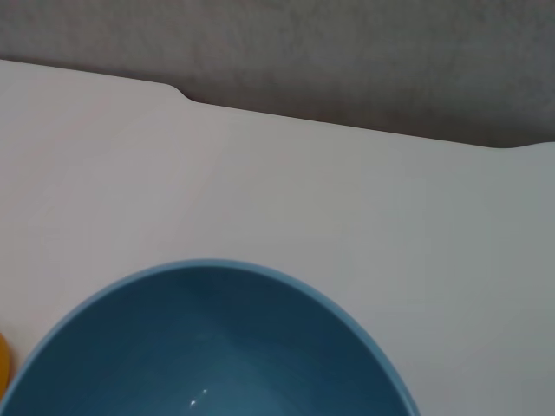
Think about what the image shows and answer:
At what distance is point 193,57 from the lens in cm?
58.6

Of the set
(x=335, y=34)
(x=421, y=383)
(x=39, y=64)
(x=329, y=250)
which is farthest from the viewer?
(x=39, y=64)

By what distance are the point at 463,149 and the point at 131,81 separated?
0.373m

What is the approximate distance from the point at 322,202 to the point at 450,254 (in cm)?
11.0

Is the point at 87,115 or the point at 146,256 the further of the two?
the point at 87,115

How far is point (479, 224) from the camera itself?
411 millimetres

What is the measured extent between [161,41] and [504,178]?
1.262 ft

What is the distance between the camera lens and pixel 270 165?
477 millimetres

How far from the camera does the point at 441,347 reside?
345 millimetres

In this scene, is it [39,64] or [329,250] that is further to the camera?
[39,64]

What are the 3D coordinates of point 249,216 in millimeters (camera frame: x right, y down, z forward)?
(-28, 6, 435)

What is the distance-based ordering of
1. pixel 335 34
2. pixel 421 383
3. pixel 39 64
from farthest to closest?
pixel 39 64 → pixel 335 34 → pixel 421 383

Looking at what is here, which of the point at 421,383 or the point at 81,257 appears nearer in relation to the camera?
the point at 421,383

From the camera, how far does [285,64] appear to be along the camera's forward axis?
1.801 ft

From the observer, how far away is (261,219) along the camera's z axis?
1.418ft

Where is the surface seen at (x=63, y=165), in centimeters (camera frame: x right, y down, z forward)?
(-20.7, -4.1, 49.9)

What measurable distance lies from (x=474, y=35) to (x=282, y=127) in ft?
0.620

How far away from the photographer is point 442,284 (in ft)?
1.234

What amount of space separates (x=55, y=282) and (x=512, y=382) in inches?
12.96

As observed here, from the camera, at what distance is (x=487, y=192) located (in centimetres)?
43.3

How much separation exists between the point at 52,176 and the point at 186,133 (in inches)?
5.09

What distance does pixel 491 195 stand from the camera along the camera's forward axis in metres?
0.431

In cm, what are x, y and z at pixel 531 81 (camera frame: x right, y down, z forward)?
(21.8, -11.3, 46.7)
